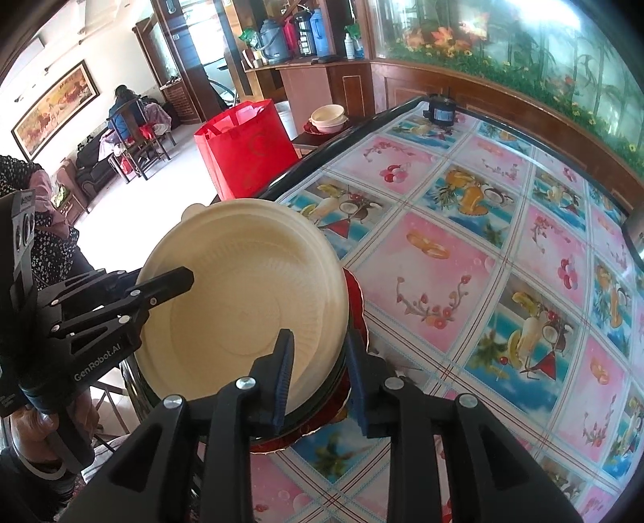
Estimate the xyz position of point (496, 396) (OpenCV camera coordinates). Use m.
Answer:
(0.159, 0.112, 0.159)

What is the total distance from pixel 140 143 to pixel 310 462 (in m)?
3.15

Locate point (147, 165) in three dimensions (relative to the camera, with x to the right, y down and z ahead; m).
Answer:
(-2.210, -1.373, 2.406)

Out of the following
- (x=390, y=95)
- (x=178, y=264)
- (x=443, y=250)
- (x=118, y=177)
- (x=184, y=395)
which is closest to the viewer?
(x=184, y=395)

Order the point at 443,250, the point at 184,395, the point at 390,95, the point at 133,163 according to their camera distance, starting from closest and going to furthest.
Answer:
the point at 184,395 → the point at 443,250 → the point at 390,95 → the point at 133,163

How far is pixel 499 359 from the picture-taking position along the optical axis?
176 mm

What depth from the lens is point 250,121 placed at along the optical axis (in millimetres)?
497

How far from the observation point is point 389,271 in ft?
0.81

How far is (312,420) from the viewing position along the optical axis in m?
0.14

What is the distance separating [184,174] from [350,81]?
1758 millimetres

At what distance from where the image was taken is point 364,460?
156 millimetres

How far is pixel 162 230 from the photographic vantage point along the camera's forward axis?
5.194 feet

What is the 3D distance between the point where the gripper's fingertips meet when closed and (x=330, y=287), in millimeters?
29

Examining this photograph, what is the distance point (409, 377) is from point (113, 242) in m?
2.54

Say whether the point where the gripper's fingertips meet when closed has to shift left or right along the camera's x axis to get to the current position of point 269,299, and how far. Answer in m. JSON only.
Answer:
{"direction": "left", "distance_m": 0.036}

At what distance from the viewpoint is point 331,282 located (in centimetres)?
13.2

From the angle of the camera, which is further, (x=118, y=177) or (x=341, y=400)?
(x=118, y=177)

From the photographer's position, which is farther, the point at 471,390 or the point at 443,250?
the point at 443,250

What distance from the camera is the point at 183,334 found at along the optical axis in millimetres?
155

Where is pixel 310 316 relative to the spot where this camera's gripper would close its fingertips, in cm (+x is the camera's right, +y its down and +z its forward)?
(-0.7, -0.9, 2.4)

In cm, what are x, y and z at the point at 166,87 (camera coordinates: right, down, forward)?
(-257.1, -310.0, 267.0)

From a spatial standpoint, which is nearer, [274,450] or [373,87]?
[274,450]

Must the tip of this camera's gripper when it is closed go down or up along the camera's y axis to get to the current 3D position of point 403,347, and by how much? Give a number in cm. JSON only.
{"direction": "down", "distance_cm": 3.1}

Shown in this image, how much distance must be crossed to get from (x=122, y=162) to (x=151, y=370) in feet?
12.00

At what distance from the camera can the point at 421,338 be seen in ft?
0.67

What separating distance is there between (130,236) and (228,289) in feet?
7.18

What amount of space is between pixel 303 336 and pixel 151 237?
6.331 ft
